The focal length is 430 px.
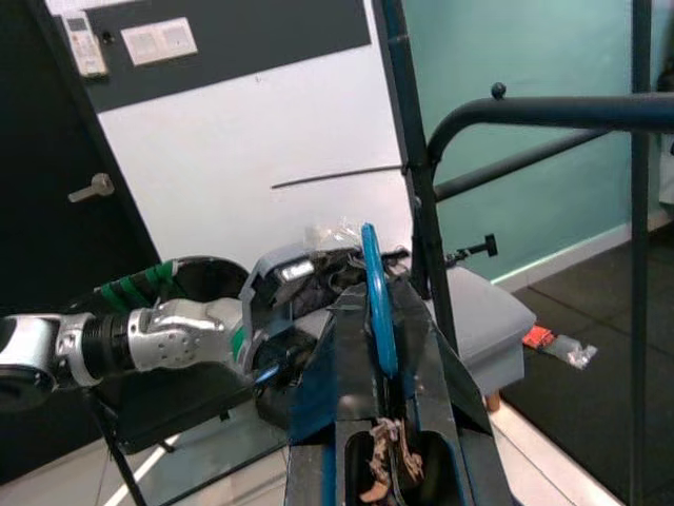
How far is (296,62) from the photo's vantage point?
1115mm

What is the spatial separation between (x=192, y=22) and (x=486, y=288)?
3.215 feet

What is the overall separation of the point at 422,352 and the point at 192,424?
961mm

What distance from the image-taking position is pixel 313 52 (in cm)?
111.9

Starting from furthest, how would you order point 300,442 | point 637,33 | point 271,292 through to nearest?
point 637,33
point 271,292
point 300,442

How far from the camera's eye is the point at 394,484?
65 millimetres

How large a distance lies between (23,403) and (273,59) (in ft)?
3.222

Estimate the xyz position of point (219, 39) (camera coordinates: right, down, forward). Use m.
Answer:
(-0.300, -0.533, 1.061)

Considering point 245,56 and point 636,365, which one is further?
point 245,56

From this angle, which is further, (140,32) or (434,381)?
(140,32)

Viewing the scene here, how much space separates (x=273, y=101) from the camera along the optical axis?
1.125 meters

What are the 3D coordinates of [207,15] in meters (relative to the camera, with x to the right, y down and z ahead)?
(-0.324, -0.585, 1.043)

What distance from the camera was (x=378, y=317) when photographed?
7.8 centimetres

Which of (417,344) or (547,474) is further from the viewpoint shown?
(547,474)

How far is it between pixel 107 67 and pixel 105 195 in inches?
13.61

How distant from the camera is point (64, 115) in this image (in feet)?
3.626

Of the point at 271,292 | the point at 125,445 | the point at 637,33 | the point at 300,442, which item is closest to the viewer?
the point at 300,442

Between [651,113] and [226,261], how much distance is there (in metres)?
0.786

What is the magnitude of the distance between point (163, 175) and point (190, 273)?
1.301ft

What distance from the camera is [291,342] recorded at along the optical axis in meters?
0.356

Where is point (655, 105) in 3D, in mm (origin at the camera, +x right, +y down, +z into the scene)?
(146, -66, 192)

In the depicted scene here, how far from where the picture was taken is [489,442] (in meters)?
0.068

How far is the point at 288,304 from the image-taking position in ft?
1.165
